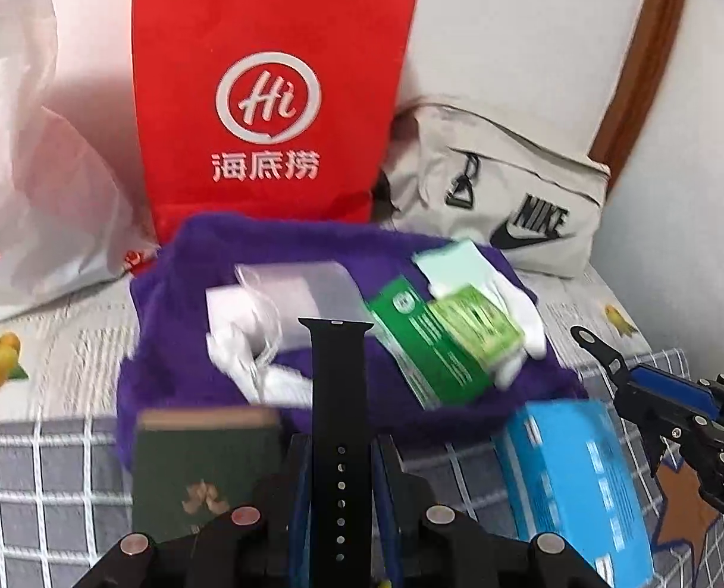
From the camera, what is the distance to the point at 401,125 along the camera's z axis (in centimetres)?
38.8

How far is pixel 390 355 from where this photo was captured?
286 mm

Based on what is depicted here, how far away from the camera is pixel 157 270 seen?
26.0 centimetres

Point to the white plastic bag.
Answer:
(8, 178)

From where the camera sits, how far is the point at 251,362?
22.3cm

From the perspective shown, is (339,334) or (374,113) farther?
(374,113)

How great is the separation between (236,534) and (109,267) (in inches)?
12.05

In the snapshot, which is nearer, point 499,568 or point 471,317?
point 499,568

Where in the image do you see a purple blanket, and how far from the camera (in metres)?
[204,273], 0.290 metres

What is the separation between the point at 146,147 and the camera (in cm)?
26.3

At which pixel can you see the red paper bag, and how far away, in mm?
(275, 95), 266 mm

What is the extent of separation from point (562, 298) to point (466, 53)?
0.350 meters

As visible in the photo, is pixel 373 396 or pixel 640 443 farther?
pixel 640 443

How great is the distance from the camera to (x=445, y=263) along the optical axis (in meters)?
0.363

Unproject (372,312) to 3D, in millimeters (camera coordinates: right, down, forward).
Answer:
(9, 16, 315)

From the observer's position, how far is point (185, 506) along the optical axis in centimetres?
12.8

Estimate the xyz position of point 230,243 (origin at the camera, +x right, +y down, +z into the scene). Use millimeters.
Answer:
(-121, -50, 325)

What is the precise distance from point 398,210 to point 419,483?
0.369 metres

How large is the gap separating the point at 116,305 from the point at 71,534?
0.202 metres

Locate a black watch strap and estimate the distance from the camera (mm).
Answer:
(339, 392), 129 mm

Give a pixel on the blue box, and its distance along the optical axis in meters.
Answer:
[579,487], 0.179 meters

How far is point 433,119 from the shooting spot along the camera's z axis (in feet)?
1.178
